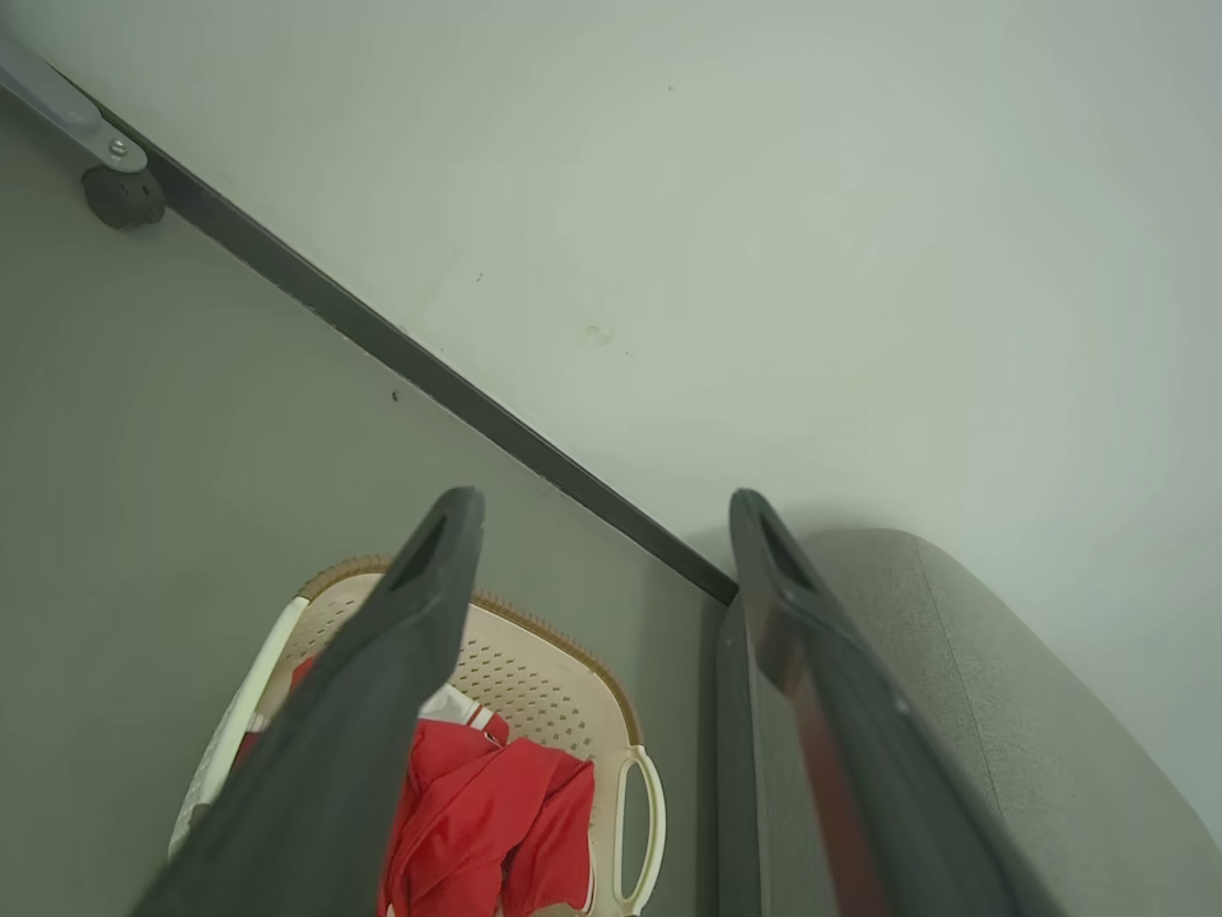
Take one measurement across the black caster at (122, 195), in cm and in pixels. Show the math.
Real size ≈ 6.5 cm
Edge pixels: (87, 201), (161, 189)
Size in pixels = √((161 - 87)² + (201 - 189)²) = 75 px
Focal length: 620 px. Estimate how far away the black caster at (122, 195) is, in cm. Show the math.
Depth = focal length · real size / size in pixels = 620 · 6.5 / 75 = 53.7 cm
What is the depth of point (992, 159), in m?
0.496
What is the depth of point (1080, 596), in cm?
82.3
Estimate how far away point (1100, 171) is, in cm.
48.8
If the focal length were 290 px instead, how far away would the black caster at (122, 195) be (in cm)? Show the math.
Depth = focal length · real size / size in pixels = 290 · 6.5 / 75 = 25.1 cm
